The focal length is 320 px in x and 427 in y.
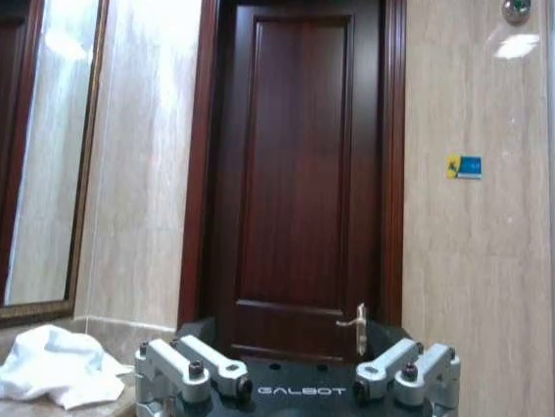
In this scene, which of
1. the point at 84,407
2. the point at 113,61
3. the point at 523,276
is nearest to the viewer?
the point at 84,407

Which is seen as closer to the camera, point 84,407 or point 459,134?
point 84,407

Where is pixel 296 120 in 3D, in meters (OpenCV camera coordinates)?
(0.074, -0.264, 1.296)

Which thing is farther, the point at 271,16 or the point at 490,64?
the point at 271,16

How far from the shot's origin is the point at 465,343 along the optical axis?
40.73 inches

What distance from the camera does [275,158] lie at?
128.6 cm

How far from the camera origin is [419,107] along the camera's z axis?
1159 millimetres

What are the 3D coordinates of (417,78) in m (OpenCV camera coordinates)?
(0.508, -0.353, 1.171)

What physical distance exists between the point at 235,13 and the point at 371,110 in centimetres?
65.2

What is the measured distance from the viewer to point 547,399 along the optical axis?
3.223 ft

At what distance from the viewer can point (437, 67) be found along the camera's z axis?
1168 millimetres

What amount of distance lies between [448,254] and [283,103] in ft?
2.450

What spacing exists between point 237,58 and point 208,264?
2.152ft

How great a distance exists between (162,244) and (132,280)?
0.148 metres

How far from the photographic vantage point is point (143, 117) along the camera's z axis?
1.254 m

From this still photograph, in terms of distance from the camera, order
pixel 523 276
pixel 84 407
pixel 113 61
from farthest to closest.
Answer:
pixel 113 61 → pixel 523 276 → pixel 84 407

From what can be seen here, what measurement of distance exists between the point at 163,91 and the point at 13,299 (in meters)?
0.790

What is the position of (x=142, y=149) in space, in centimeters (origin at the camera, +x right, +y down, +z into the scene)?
(-52.3, -17.2, 123.7)

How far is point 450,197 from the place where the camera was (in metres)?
1.108

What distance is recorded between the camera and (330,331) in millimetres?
1164

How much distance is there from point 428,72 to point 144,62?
1086 mm

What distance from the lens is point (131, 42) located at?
129.8cm

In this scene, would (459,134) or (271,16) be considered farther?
(271,16)
